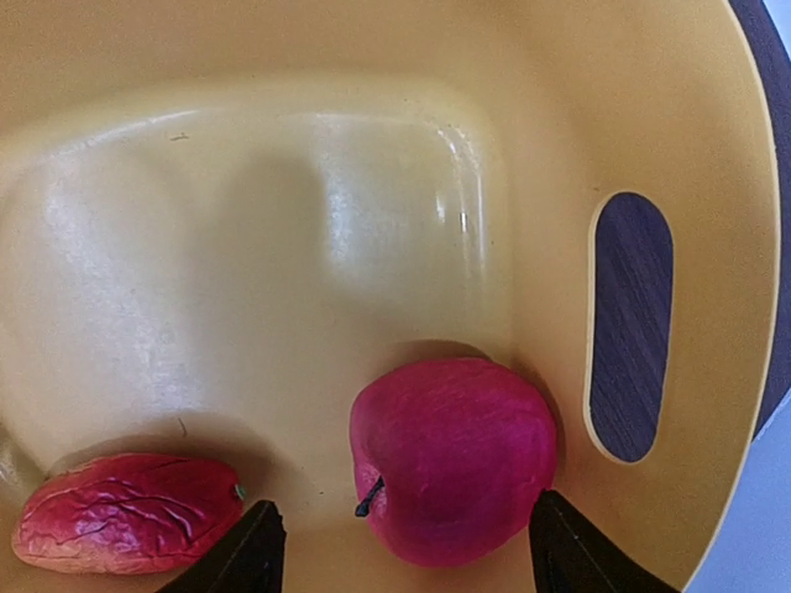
- Is the pointing axis of your fingers within 3.1 cm of the yellow tub at (310,222)? Write 1 for yes and 0 for no.
- 0
- Is the gap between the fingertips and the red apple at (452,458) smaller than 4.1 cm? Write 1 for yes and 0 for no.
- 1
- How far ahead of the fingertips is the yellow tub at (310,222), measured along the gripper's pointing direction? No need to be exact.
- Around 9 cm.
